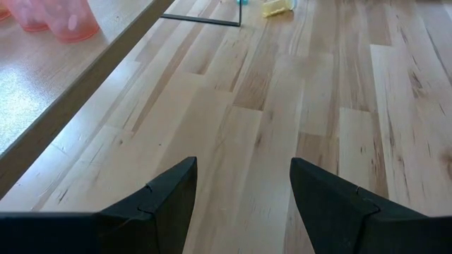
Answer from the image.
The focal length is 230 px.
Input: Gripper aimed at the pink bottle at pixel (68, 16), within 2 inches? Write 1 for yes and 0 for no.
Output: 0
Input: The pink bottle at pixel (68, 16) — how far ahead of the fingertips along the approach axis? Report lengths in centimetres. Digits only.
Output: 3
